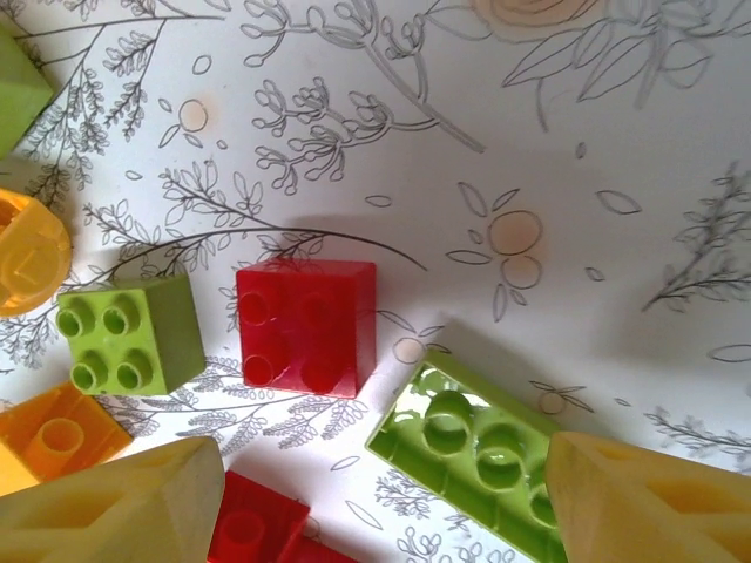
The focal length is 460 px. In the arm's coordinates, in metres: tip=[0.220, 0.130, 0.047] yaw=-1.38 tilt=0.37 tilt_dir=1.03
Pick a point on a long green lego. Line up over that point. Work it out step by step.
Long green lego: pixel (475, 452)
Going straight down, the gripper lands at: (418, 386)
Gap right in the image ≈ 0.016 m
Gap up in the image ≈ -0.016 m
Image right, in the arm's axes = (cos(yaw), sin(yaw)) = (cos(-1.38), sin(-1.38)) = (0.190, -0.982)
Image up, in the arm's axes = (-sin(yaw), cos(yaw)) = (0.982, 0.190)
Move = gap right · image right + gap up · image up = 0.016 · (0.190, -0.982) + (-0.016) · (0.982, 0.190) = (-0.013, -0.019) m
Target = tip + move = (0.220, 0.130) + (-0.013, -0.019) = (0.207, 0.111) m
Length of the move = √((-0.013)² + (-0.019)²) = 0.023 m
Lined up before the move (within 0.02 m)? 0.023 ≥ 0.02, so no
